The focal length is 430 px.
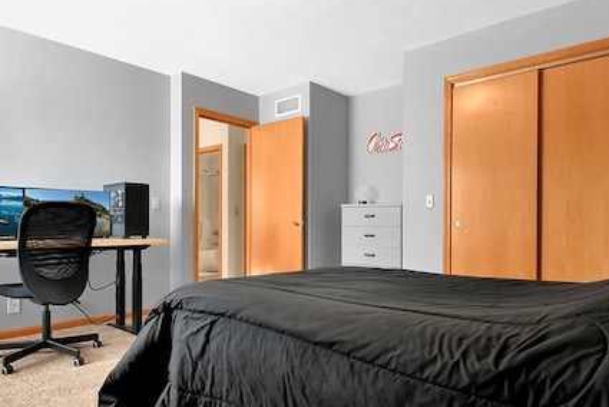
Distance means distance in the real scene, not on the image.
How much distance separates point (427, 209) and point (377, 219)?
66cm

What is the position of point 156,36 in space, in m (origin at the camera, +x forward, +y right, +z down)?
(3.45, -1.20, -1.34)

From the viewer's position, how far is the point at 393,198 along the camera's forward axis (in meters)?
4.78

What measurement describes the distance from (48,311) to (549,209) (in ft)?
11.4

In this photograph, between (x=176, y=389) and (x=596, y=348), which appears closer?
(x=596, y=348)

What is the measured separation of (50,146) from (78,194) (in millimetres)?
470

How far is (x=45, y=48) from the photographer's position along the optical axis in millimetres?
3427

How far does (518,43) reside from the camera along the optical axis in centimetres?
325

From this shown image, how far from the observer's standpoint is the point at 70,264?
105 inches

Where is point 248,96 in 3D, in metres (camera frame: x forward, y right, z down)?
(4.98, -0.66, -1.23)

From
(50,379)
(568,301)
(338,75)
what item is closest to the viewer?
(568,301)

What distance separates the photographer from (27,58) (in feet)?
10.9

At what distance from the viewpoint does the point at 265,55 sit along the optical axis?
3.89 metres

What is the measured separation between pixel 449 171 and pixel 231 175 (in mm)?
3470

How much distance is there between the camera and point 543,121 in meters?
3.17

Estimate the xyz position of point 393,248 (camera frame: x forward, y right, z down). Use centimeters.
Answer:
(402, 82, 43)

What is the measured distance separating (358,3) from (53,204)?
240 centimetres

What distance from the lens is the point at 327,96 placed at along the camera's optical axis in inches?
192

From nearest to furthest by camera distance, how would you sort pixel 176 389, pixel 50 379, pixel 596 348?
1. pixel 596 348
2. pixel 176 389
3. pixel 50 379

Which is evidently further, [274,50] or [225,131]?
[225,131]

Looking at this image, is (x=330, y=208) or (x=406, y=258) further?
(x=330, y=208)

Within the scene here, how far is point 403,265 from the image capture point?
3738 millimetres

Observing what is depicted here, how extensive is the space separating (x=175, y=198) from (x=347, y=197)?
2.03 metres
